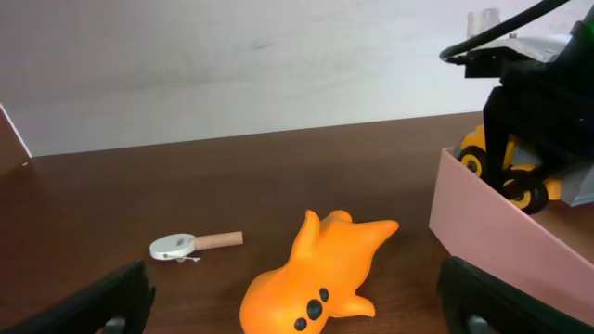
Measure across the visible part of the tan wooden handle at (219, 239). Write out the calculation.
Actual size ≈ 5.3 cm
Edge pixels: (194, 243), (242, 237)
Size in pixels = √((242 - 194)² + (243 - 237)²) = 48 px
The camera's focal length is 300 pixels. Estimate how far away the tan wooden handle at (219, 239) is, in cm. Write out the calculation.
Depth = focal length × actual size / size in pixels = 300 × 5.3 / 48 = 33.1 cm
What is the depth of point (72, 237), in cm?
38.8
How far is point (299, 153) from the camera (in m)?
0.53
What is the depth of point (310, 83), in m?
0.58
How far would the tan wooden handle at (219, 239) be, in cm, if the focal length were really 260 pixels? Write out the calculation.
Depth = focal length × actual size / size in pixels = 260 × 5.3 / 48 = 28.7 cm
